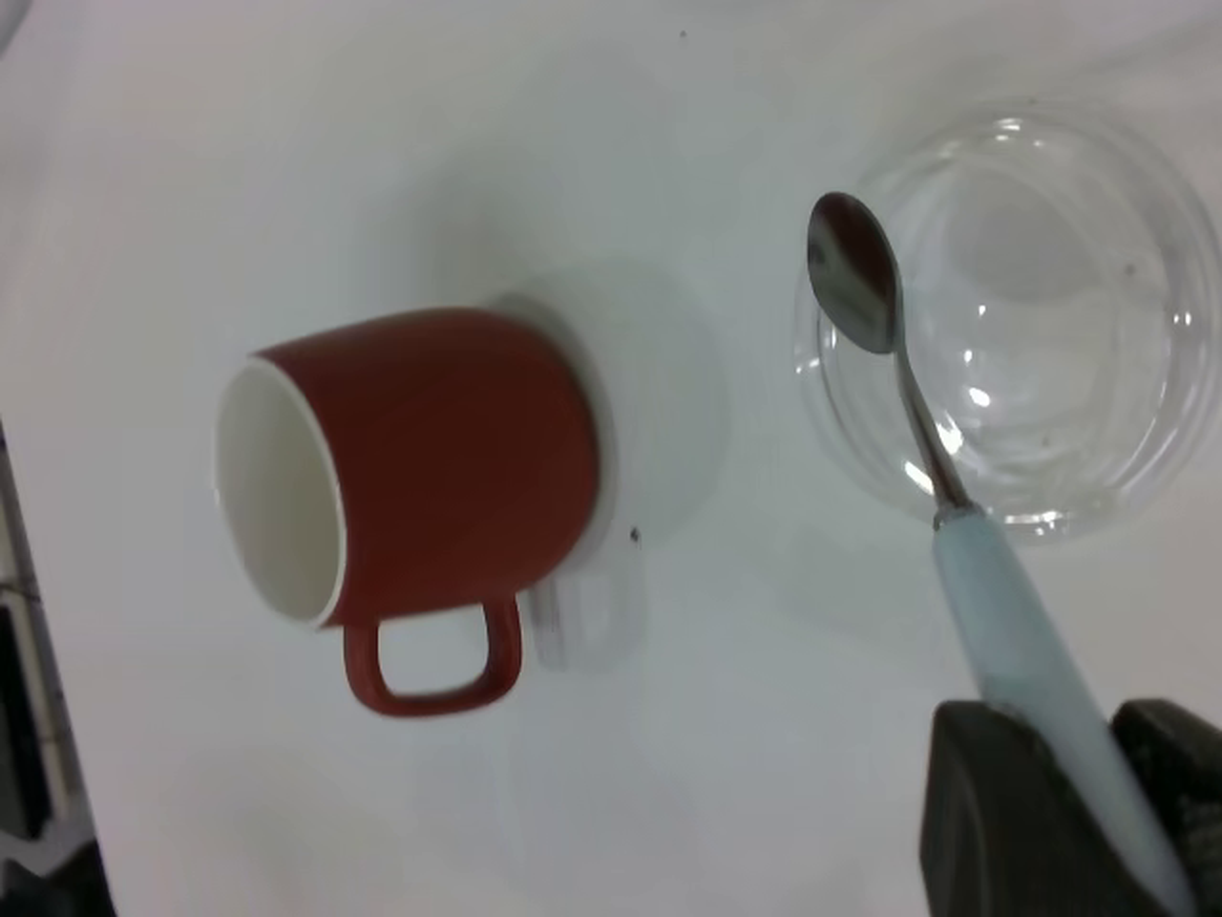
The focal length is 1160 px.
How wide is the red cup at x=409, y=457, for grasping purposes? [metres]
Close to 0.107 meters.

